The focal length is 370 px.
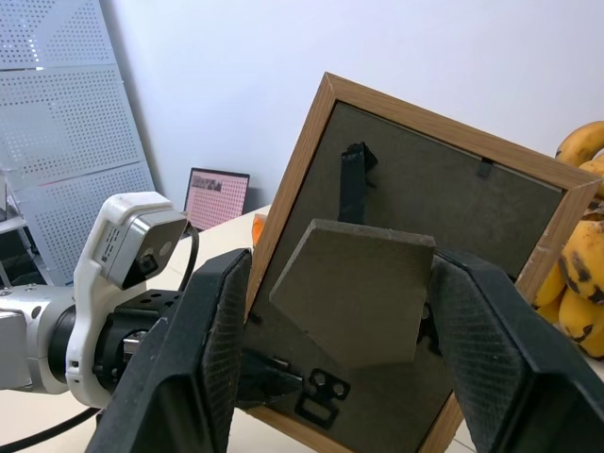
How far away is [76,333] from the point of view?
0.192 m

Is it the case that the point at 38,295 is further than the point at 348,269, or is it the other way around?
the point at 38,295

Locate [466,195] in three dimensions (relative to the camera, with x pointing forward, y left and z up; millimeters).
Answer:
(156, -71, 13)

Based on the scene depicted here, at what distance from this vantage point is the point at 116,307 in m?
0.199

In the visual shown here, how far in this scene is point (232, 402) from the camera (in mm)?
77

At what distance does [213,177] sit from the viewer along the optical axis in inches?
36.34

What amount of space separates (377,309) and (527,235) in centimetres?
8.2

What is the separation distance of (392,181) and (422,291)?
69 mm

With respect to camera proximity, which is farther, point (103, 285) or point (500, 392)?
point (103, 285)

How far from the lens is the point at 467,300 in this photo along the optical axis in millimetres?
76

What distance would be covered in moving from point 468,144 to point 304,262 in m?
0.094

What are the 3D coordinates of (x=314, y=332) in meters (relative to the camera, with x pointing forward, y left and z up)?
(0.140, -0.007, -0.040)

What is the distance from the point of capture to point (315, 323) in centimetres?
13.1

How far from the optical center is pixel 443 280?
89 mm

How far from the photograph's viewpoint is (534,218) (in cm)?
15.1

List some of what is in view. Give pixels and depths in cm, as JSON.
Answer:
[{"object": "pentagonal stand", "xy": [359, 287], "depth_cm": 11.0}]

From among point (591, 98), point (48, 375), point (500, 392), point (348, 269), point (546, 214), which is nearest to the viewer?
point (500, 392)

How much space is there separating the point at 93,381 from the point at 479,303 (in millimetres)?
197
